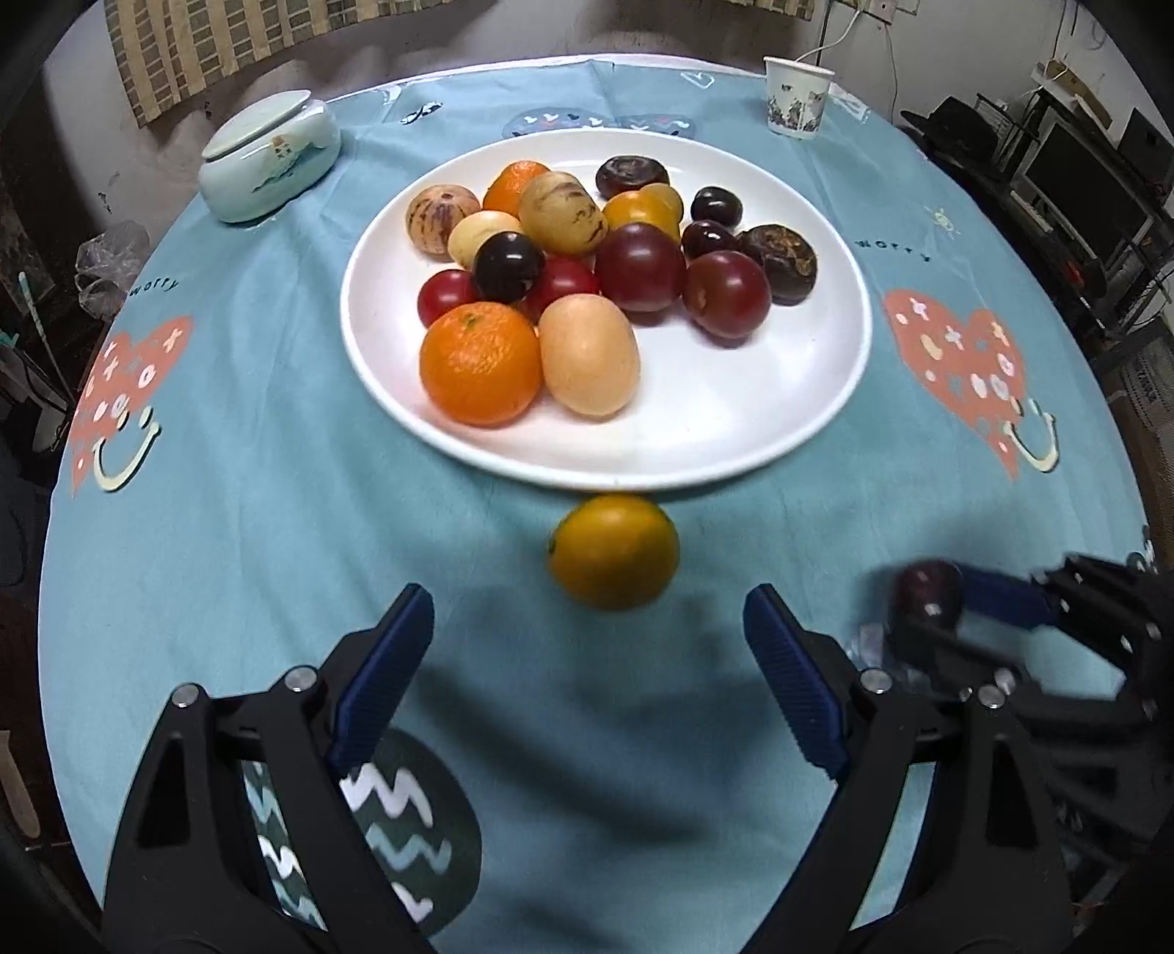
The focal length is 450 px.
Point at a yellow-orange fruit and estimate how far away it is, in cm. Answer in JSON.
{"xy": [613, 551], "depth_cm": 12.9}
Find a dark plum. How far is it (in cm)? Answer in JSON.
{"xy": [929, 591], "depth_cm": 12.0}
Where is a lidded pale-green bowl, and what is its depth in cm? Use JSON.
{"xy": [272, 166], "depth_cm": 22.3}
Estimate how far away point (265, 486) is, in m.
0.162
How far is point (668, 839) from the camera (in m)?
0.113
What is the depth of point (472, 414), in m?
0.154
